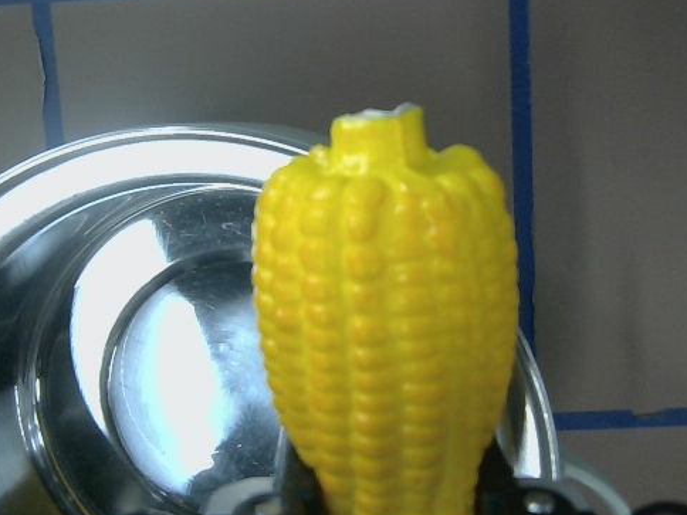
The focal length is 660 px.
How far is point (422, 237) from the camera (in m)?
0.116
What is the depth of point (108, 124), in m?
0.330
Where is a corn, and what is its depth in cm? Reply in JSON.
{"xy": [386, 292], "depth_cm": 11.7}
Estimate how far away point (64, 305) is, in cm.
28.3
